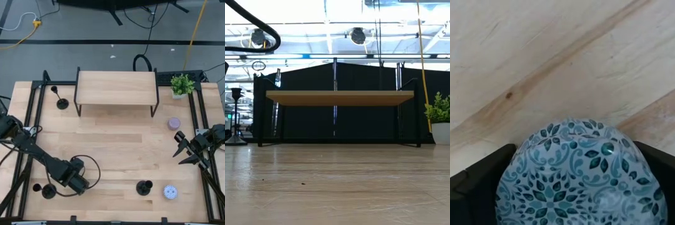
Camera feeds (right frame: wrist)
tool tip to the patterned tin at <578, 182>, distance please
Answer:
Around 3.7 cm.
